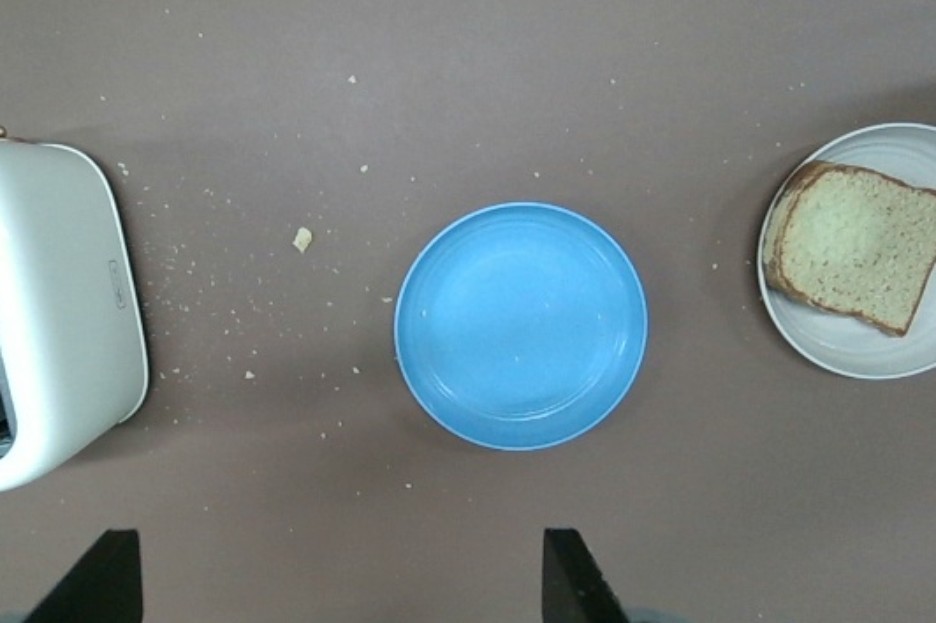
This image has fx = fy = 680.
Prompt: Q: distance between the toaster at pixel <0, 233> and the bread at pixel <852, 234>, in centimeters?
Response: 59.2 centimeters

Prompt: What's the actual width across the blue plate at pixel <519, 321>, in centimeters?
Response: 19.7 centimeters

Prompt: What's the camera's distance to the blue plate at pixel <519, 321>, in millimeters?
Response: 552 millimeters

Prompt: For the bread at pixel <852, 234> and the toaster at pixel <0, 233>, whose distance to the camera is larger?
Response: the bread

